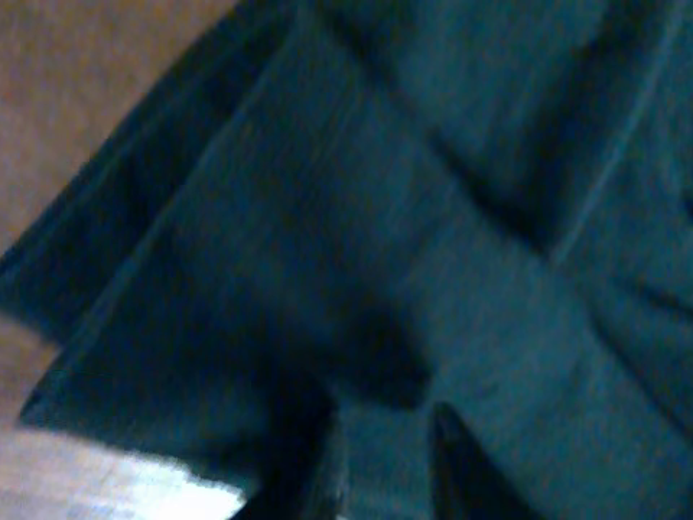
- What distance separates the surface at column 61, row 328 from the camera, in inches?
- 3.3 inches
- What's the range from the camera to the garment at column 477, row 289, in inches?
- 4.6 inches
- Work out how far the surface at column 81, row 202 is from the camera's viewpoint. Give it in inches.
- 3.2 inches
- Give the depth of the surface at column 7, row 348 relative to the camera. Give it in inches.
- 3.2 inches
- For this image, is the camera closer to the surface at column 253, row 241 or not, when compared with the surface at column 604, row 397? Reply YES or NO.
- YES
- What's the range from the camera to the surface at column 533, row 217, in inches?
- 4.7 inches
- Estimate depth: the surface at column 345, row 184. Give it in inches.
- 3.9 inches
